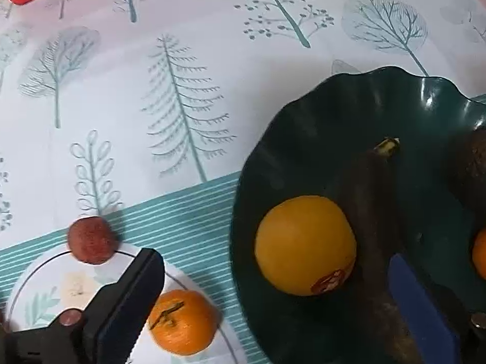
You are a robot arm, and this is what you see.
Q: Determine which object is narrower in real life: the wrinkled red lychee-like fruit located at (92, 240) or the big orange located at (304, 245).
A: the wrinkled red lychee-like fruit
Q: Does the wrinkled red lychee-like fruit located at (92, 240) have to move left or right to be centred horizontally in the picture?
A: right
Q: What is the depth of the dark green scalloped plate located at (378, 108) relative to the loose mandarin, as seen from the camera: farther or closer?
A: farther
